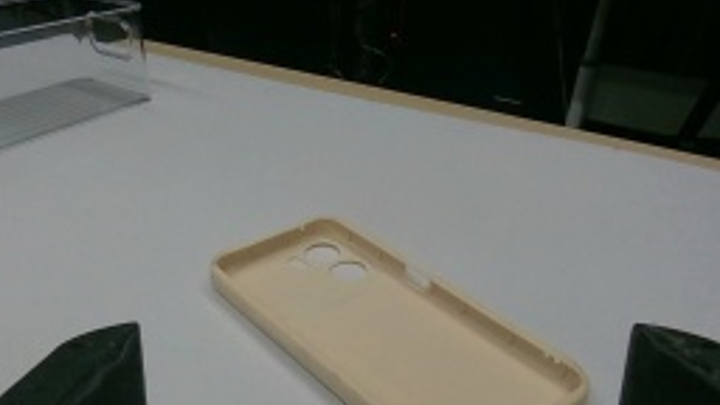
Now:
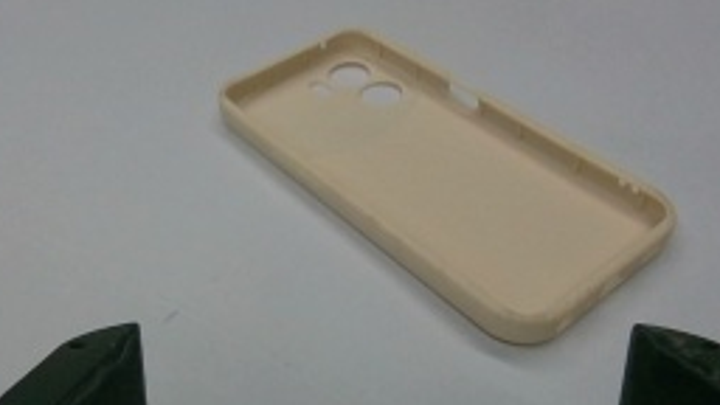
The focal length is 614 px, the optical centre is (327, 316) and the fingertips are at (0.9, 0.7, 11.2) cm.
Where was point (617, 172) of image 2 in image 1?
[542, 346]
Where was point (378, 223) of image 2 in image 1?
[340, 379]
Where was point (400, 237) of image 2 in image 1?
[358, 392]
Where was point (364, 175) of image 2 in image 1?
[330, 338]
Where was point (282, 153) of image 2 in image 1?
[262, 316]
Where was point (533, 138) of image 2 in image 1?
[474, 314]
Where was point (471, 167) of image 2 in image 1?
[421, 335]
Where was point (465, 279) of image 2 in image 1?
out of view
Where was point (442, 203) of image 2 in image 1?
[396, 365]
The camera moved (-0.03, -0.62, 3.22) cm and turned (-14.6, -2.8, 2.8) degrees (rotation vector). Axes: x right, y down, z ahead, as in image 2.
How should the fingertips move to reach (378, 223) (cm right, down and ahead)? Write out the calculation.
In image 1: (340, 379)
Lens distortion: small
With the camera's turn undone = (340, 379) rotated by (14.6, 2.8, -2.8) degrees = (370, 220)
Shift in x = 370 - 378 = -8 px, too small to triangulate
Depth: about 20.1 cm
Right of the camera = (x - centre x) * depth / focal length = (378 - 327) * 20.1 / 614 = 1.7 cm
Down from the camera = (y - centre y) * depth / focal length = (223 - 316) * 20.1 / 614 = -3.0 cm
From the fingertips = (right, down, depth) - fingertips = (1.7, -3.0, 20.1) - (0.9, 0.7, 11.2) = (0.8, -3.7, 8.9) cm
Would the fingertips close on that exact spot? no
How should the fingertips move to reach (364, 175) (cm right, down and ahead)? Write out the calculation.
In image 1: (330, 338)
Lens distortion: small
With the camera's turn undone = (330, 338) rotated by (14.6, 2.8, -2.8) degrees = (358, 178)
Shift in x = 358 - 364 = -6 px, too small to triangulate
Depth: about 22.7 cm
Right of the camera = (x - centre x) * depth / focal length = (364 - 327) * 22.7 / 614 = 1.4 cm
Down from the camera = (y - centre y) * depth / focal length = (175 - 316) * 22.7 / 614 = -5.2 cm
From the fingertips = (right, down, depth) - fingertips = (1.4, -5.2, 22.7) - (0.9, 0.7, 11.2) = (0.5, -5.9, 11.5) cm
Would the fingertips close on that exact spot? no
